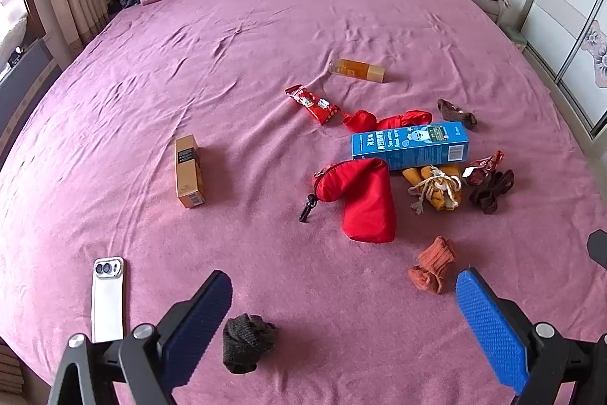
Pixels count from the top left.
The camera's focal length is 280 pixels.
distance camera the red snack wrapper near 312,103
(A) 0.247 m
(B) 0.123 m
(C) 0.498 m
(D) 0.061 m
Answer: C
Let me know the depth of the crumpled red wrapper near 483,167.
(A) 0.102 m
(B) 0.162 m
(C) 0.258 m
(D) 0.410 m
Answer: D
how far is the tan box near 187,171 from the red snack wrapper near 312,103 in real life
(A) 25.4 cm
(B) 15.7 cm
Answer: A
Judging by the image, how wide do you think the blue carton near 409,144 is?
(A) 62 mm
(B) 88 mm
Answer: A
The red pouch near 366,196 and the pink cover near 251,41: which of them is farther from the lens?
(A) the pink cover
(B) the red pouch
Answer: A
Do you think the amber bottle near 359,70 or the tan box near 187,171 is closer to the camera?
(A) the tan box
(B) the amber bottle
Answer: A
